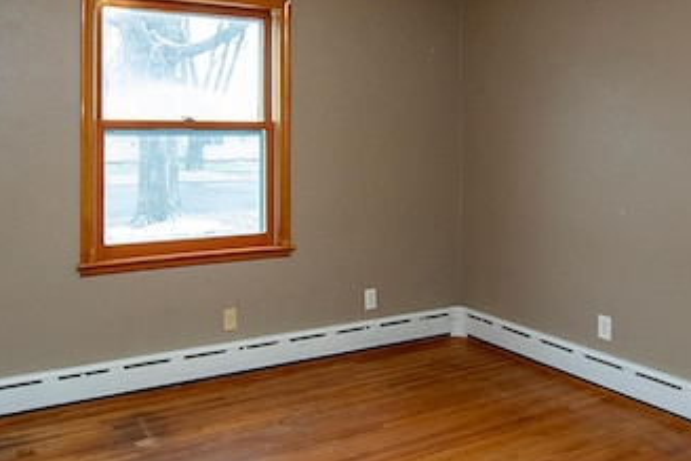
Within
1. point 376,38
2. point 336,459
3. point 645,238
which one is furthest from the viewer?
point 376,38

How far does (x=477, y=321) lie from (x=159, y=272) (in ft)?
7.02

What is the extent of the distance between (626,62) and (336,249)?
195 cm

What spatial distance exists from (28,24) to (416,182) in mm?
2474

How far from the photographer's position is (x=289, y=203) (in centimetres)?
406

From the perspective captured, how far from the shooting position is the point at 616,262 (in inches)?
147

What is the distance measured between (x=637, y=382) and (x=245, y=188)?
2355mm

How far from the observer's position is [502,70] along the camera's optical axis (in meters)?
4.31

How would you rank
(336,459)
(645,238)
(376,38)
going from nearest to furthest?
(336,459)
(645,238)
(376,38)

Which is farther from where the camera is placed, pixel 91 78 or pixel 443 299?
pixel 443 299

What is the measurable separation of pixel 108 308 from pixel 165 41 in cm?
146

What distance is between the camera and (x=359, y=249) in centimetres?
435

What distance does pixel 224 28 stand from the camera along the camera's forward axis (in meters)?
3.82

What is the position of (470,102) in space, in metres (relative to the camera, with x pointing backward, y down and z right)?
(-4.57, -0.87, 0.84)

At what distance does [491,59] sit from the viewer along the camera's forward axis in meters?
4.38

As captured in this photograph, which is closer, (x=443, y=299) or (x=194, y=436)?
(x=194, y=436)

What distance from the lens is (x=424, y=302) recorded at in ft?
15.3

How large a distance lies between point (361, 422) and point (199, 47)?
2162mm

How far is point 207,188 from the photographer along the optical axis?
3.88 meters

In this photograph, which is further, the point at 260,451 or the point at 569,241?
the point at 569,241

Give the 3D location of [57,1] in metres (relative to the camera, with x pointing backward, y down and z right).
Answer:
(-3.28, -1.13, -1.42)

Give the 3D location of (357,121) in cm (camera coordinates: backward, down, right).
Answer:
(-425, -69, 7)

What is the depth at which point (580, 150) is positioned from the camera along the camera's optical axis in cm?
386
